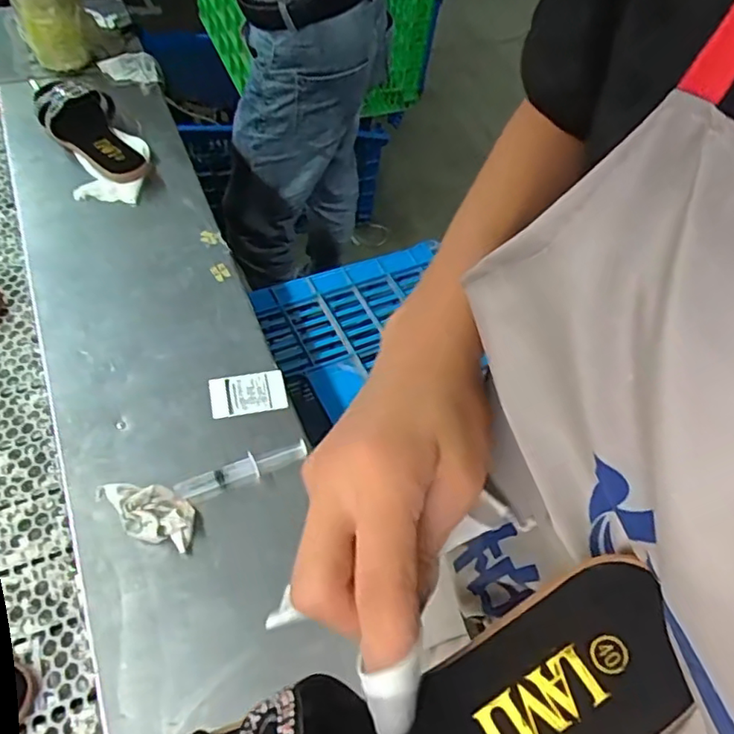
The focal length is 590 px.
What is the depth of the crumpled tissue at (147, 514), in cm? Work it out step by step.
Edges: (96, 494), (196, 525)
Physical span: about 9.8 cm
Apparent span = sqrt((196 - 96)^2 + (525 - 494)^2) = 105 px
Distance from the camera = focal length * physical span / apparent span = 590 * 9.8 / 105 = 55.1 cm
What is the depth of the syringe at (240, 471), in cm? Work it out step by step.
Edges: (179, 497), (304, 442)
Physical span: about 13.7 cm
Apparent span = sqrt((304 - 179)^2 + (497 - 442)^2) = 137 px
Distance from the camera = focal length * physical span / apparent span = 590 * 13.7 / 137 = 59.0 cm
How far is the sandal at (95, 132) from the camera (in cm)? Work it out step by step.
Edges: (39, 87), (148, 169)
Physical span: about 19.6 cm
Apparent span = sqrt((148 - 39)^2 + (169 - 87)^2) = 136 px
Distance from the camera = focal length * physical span / apparent span = 590 * 19.6 / 136 = 85.0 cm
